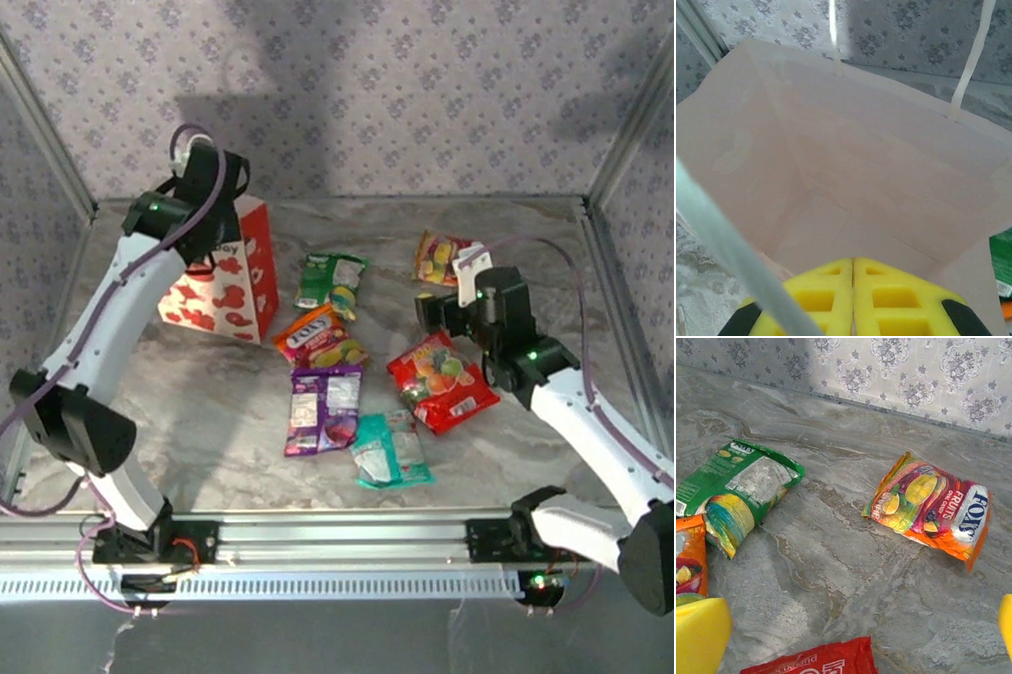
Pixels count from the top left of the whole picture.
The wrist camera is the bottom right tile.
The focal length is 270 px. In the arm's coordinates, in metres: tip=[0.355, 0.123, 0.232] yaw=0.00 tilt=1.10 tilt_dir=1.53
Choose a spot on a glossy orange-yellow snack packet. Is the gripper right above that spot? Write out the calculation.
Glossy orange-yellow snack packet: at (930, 508)
Spot straight below the gripper: (852, 668)
Offset right in the picture ≈ 0.098 m
Offset up in the picture ≈ 0.179 m
Picture right, in the arm's axes = (cos(yaw), sin(yaw)) = (cos(0.00), sin(0.00)) = (1.000, 0.000)
Picture up, in the arm's axes = (-sin(yaw), cos(yaw)) = (0.000, 1.000)
Move = offset right × picture right + offset up × picture up = 0.098 × (1.000, 0.000) + 0.179 × (0.000, 1.000) = (0.098, 0.179) m
Target = tip + move = (0.355, 0.123) + (0.098, 0.179) = (0.453, 0.302) m
Length of the move = √(0.098² + 0.179²) = 0.204 m
Lined up (within 0.02 m)? 0.204 ≥ 0.02, so no
